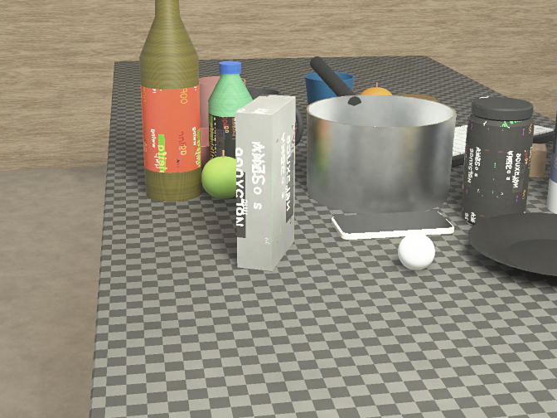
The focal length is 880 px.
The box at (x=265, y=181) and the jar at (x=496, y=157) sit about 0.30 m from each other.
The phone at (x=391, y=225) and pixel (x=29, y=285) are 1.63 m apart.
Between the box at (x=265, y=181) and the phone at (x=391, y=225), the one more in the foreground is the box.
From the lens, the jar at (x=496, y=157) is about 1.04 m away.
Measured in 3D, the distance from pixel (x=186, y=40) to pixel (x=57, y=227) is 1.89 m.
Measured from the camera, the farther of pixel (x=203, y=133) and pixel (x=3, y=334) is pixel (x=3, y=334).
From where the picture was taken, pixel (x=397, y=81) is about 1.98 m away.
